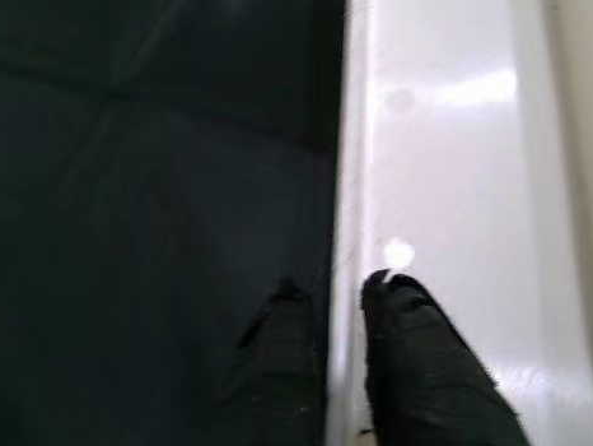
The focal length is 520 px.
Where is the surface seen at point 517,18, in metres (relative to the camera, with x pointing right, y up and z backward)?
(0.088, 0.081, -0.208)

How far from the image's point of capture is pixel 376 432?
80mm

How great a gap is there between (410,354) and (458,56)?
0.134 m

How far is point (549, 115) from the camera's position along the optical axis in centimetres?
18.7

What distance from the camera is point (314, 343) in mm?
78

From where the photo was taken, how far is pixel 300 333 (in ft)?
0.244

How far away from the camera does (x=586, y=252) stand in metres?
0.164

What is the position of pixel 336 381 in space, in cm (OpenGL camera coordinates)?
(0.6, -2.5, -8.2)

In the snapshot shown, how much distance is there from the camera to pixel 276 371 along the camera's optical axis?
69mm

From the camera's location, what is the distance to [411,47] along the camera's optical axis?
182 mm

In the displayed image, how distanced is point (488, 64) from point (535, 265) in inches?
2.86

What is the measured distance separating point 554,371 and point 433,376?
0.093 meters

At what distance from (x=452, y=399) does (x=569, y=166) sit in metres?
0.139

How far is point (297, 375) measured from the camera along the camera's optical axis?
69 mm

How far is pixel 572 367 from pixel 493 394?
9.2 centimetres

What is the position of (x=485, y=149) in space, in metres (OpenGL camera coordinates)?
(0.059, 0.023, -0.163)

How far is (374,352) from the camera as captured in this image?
0.256 feet
